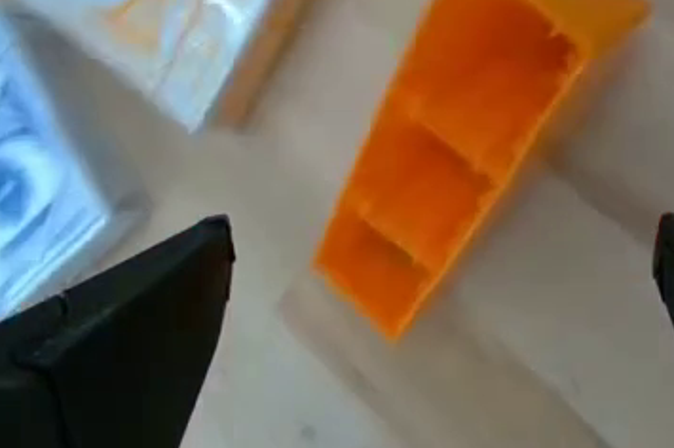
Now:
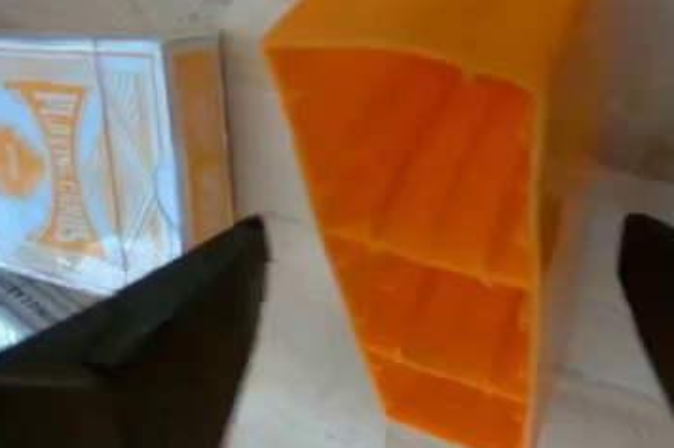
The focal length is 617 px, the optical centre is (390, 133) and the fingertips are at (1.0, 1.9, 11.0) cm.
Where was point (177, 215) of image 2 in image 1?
[237, 51]
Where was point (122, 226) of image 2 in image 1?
[186, 37]
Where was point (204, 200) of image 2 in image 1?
[262, 51]
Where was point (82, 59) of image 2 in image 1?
out of view
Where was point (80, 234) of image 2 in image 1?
[144, 27]
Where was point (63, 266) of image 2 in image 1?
[111, 46]
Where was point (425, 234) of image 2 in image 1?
[455, 121]
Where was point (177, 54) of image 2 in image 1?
out of view
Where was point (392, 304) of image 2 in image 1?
[391, 168]
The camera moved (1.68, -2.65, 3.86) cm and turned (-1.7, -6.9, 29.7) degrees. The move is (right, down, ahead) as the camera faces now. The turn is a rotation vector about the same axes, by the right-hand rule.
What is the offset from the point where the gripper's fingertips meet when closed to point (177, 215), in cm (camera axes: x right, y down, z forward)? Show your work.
Match in image 1: (237, 51)
Lens distortion: small
Corrected for the turn = (237, 51) rotated by (1.7, 6.9, -29.7) degrees = (286, 102)
Disparity in y = 102 - 215 = -113 px
Pixels from centre = 102 - 133 = -31 px
Depth = (focal length * move down - pixels from centre * move ahead) / disparity = (617 * (-2.65) - (-31) * 3.86) / (-113) = (-1635.05 - (-119.66)) / (-113) = -1515.39 / (-113) = 13.4 cm
Right of the camera = (x - centre x) * depth / focal length = (177 - 390) * 13.4 / 617 = -4.6 cm
Down from the camera = (y - centre y) * depth / focal length = (215 - 133) * 13.4 / 617 = 1.8 cm
Offset = (right, down, depth) - fingertips = (-4.6, 1.8, 13.4) - (1.0, 1.9, 11.0) = (-5.6, -0.1, 2.4) cm
Would closing now pinch that exact spot? no
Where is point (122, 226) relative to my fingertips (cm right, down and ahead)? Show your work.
Match in image 1: (186, 37)
Lens distortion: small
Corrected for the turn = (186, 37) rotated by (1.7, 6.9, -29.7) degrees = (238, 114)
Disparity in x = 238 - 122 = 116 px
Pixels from centre = 238 - 390 = -152 px
Depth = (focal length * move right - pixels from centre * move ahead) / disparity = (617 * 1.68 - (-152) * 3.86) / 116 = (1036.56 - (-586.72)) / 116 = 1623.28 / 116 = 14.0 cm
Right of the camera = (x - centre x) * depth / focal length = (122 - 390) * 14.0 / 617 = -6.1 cm
Down from the camera = (y - centre y) * depth / focal length = (226 - 133) * 14.0 / 617 = 2.1 cm
Offset = (right, down, depth) - fingertips = (-6.1, 2.1, 14.0) - (1.0, 1.9, 11.0) = (-7.1, 0.2, 3.0) cm
Would closing now pinch that exact spot? no
